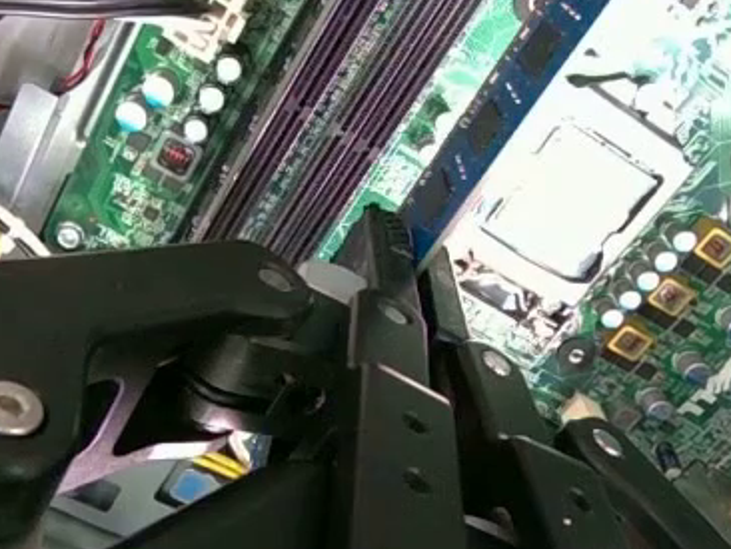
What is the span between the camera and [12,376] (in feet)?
0.241

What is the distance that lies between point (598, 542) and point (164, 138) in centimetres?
15.4

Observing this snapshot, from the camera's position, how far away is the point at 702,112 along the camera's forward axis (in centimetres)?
21.1

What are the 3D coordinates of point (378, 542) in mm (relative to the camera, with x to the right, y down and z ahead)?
(1, 24, 71)

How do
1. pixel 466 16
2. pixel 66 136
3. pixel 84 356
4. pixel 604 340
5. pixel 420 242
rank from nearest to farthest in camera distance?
pixel 84 356, pixel 420 242, pixel 466 16, pixel 66 136, pixel 604 340

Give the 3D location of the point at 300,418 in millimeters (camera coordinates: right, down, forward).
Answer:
(-9, 20, 108)

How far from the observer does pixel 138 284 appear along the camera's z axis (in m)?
0.096

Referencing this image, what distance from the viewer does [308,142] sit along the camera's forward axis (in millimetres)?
211

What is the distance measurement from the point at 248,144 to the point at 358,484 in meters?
0.135

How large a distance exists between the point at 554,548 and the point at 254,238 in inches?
5.93

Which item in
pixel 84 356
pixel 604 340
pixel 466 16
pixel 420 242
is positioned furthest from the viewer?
pixel 604 340

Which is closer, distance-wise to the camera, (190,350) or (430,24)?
(190,350)

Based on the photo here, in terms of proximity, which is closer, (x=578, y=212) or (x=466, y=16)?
(x=466, y=16)

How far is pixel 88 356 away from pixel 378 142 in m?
0.137

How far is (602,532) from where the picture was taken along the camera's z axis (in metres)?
0.088

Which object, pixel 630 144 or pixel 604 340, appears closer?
pixel 630 144

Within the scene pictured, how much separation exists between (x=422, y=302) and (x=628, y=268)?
109 millimetres

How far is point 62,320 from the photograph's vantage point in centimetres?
8.4

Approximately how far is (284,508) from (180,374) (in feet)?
0.106

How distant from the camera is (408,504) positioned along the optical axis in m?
0.078

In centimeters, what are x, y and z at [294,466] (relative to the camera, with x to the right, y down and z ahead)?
(-0.8, 2.2, 8.7)

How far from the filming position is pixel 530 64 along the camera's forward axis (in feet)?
0.500

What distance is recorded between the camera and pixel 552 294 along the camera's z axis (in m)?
0.229
